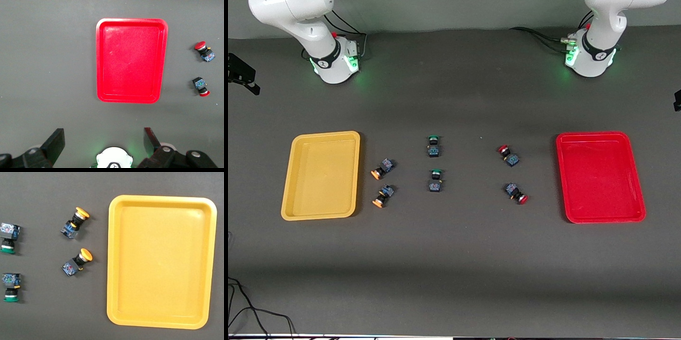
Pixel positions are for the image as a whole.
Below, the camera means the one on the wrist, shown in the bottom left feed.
Estimate how far from the lens the yellow buttons at (x=75, y=224) is.
=> 610 millimeters
Work out how far the yellow tray at (x=158, y=259) is from the camera's viewpoint.
=> 603 millimeters
Estimate the camera's range to the surface at (x=148, y=338).
=> 621 millimeters
Estimate the distance between the camera and the surface at (x=166, y=327).
=> 582 millimeters
